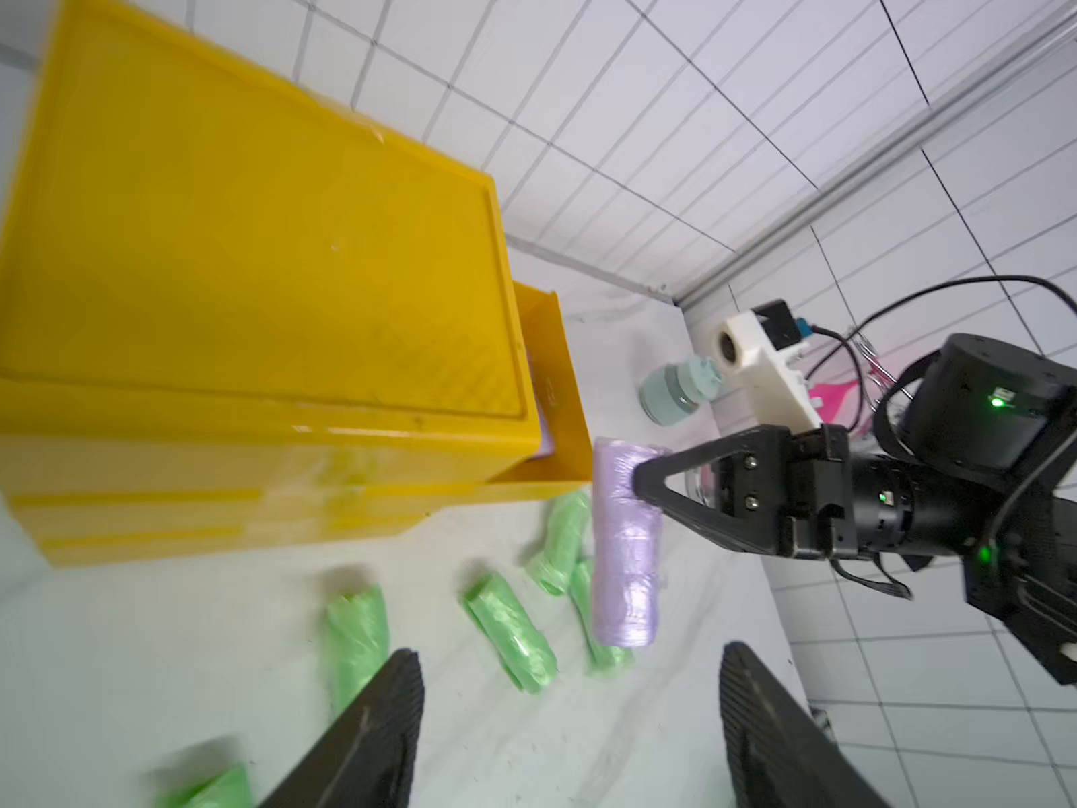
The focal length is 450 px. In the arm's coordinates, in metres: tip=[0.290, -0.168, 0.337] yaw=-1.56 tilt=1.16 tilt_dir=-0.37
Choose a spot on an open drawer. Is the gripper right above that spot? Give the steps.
Open drawer: pixel (557, 392)
Going straight down, the gripper lands at: (258, 690)
Error right in the image ≈ 0.153 m
Error up in the image ≈ 0.222 m
Image right, in the arm's axes = (cos(yaw), sin(yaw)) = (cos(-1.56), sin(-1.56)) = (0.011, -1.000)
Image up, in the arm's axes = (-sin(yaw), cos(yaw)) = (1.000, 0.011)
Move = error right × image right + error up × image up = 0.153 × (0.011, -1.000) + 0.222 × (1.000, 0.011) = (0.224, -0.151) m
Goal = tip + move = (0.290, -0.168) + (0.224, -0.151) = (0.514, -0.319) m
Length of the move = √(0.224² + (-0.151)²) = 0.270 m
Lined up (within 0.02 m)? 0.270 ≥ 0.02, so no
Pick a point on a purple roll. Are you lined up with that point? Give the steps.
Purple roll: pixel (626, 551)
Going straight down, the gripper lands at: (258, 690)
Error right in the image ≈ 0.125 m
Error up in the image ≈ 0.062 m
Image right, in the arm's axes = (cos(yaw), sin(yaw)) = (cos(-1.56), sin(-1.56)) = (0.011, -1.000)
Image up, in the arm's axes = (-sin(yaw), cos(yaw)) = (1.000, 0.011)
Move = error right × image right + error up × image up = 0.125 × (0.011, -1.000) + 0.062 × (1.000, 0.011) = (0.063, -0.124) m
Goal = tip + move = (0.290, -0.168) + (0.063, -0.124) = (0.353, -0.292) m
Length of the move = √(0.063² + (-0.124)²) = 0.139 m
Lined up (within 0.02 m)? 0.139 ≥ 0.02, so no
